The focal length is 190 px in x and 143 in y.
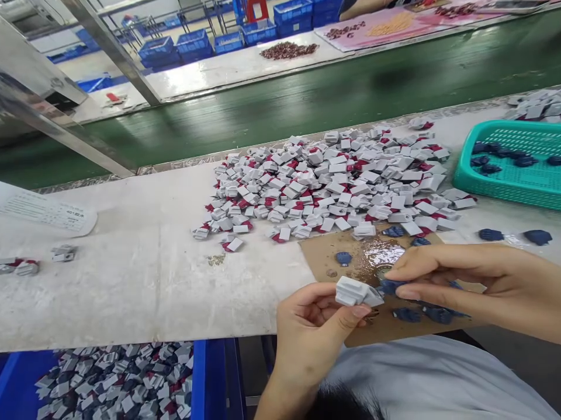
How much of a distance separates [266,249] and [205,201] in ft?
0.560

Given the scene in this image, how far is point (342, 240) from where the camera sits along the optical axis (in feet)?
0.905

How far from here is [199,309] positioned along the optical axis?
0.238 meters

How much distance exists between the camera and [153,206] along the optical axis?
349mm

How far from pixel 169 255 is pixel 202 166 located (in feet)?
0.853

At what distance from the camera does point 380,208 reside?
263 mm

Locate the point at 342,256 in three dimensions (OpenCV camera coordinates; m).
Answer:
(0.080, 0.082, 0.254)

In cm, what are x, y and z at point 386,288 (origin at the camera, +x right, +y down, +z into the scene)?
(8.2, 8.4, 15.5)

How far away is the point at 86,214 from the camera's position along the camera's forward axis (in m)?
0.329

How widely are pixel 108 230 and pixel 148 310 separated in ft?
0.719

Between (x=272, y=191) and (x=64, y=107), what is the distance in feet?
3.720

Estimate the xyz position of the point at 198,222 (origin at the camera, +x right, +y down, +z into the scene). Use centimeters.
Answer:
(-14.9, 3.1, 31.9)

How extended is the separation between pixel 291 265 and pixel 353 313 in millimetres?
116

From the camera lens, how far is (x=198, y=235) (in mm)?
282

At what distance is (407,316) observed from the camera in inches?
8.45

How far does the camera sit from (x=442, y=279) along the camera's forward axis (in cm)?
16.2

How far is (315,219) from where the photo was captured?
26.9 centimetres

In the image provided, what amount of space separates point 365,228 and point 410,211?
7.8 cm
